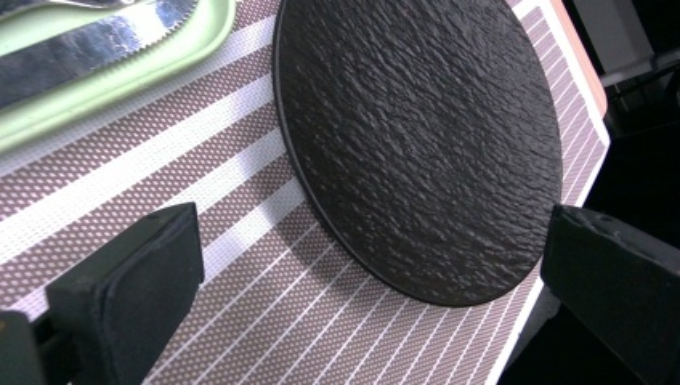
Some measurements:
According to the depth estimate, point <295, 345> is 0.15 meters from the camera.
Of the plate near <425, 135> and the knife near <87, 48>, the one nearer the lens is the knife.
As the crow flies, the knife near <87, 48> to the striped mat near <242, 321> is 0.11 meters.
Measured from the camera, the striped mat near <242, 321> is 0.14 meters away.
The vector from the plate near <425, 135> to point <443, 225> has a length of 0.05 meters.
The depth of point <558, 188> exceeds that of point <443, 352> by 0.04 meters.
